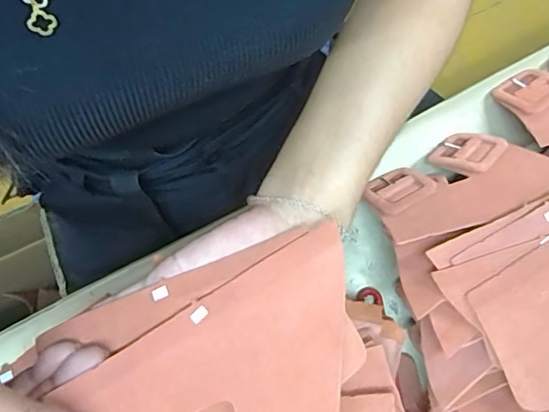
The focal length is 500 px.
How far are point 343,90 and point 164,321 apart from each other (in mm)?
165

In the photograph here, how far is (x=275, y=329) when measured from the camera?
0.840 feet

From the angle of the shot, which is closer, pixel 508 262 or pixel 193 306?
pixel 193 306

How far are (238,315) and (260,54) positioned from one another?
12.9 cm

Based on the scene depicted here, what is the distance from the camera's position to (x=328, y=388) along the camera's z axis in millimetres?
250

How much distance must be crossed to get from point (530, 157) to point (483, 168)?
4.3 centimetres

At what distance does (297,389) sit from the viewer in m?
0.251

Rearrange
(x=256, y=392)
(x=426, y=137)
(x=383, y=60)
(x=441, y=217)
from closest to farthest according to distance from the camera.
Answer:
(x=256, y=392)
(x=383, y=60)
(x=441, y=217)
(x=426, y=137)

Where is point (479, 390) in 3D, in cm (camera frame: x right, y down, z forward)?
(12.8, 11.2, 31.1)

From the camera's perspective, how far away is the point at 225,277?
0.879 feet

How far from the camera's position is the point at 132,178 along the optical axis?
0.387 m

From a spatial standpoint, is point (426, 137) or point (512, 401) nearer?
point (512, 401)

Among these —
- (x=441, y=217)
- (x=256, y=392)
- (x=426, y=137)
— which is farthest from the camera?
(x=426, y=137)

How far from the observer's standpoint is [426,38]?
0.985ft

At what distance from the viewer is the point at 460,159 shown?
37.5 cm

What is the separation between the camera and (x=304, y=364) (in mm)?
252

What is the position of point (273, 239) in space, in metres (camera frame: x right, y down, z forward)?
(0.001, 0.017, 0.271)

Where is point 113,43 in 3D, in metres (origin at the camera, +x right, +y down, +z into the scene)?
(-0.065, -0.067, 0.206)

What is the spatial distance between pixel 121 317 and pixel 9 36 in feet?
0.485

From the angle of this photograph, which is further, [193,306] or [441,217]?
[441,217]

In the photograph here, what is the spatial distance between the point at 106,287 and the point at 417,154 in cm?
26.4

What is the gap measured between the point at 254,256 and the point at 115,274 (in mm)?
166

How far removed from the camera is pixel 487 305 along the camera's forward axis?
304 millimetres
